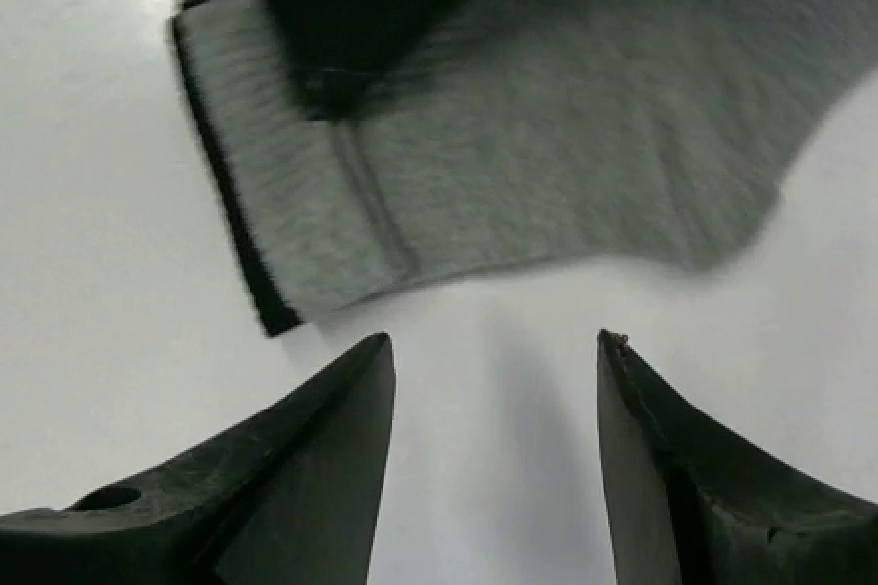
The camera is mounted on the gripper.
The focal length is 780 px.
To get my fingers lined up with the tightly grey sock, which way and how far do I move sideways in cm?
3.2 cm to the right
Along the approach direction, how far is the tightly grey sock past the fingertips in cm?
9.1 cm
